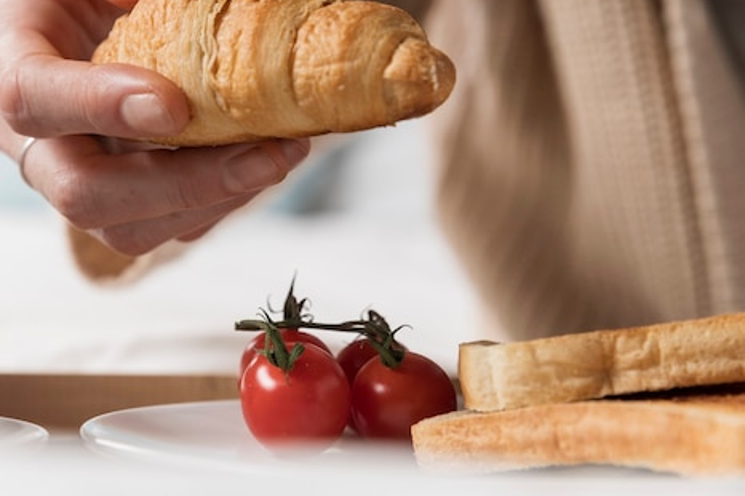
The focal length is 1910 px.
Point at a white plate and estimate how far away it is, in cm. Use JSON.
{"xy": [216, 439], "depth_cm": 52.8}
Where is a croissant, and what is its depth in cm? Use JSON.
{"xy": [278, 53], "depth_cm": 51.1}
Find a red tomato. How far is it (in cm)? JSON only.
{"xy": [398, 396], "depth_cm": 54.5}
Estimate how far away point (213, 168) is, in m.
0.577
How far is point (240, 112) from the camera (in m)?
0.525
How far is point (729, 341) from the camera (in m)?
0.510
